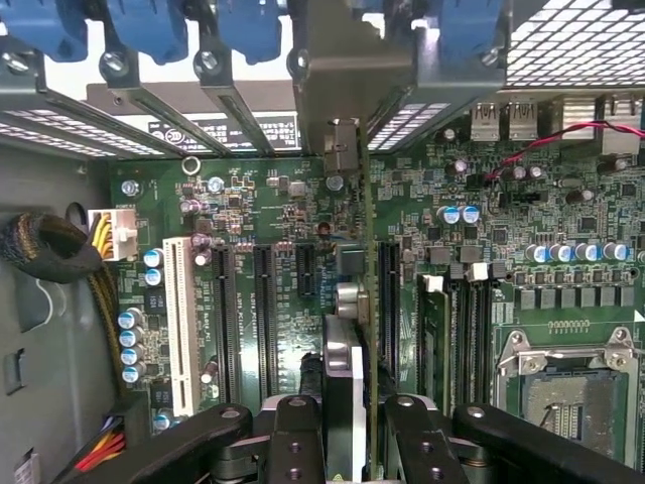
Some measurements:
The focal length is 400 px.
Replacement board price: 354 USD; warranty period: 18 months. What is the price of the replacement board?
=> The replacement board costs 354 USD.
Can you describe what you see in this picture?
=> A black gripper reaches into an open computer case, around an upright card standing over a green motherboard with slots, capacitors and bundled cables.
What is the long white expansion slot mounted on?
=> The green circuit board
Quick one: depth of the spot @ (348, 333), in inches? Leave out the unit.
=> 5.0
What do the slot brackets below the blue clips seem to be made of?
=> Bare metal
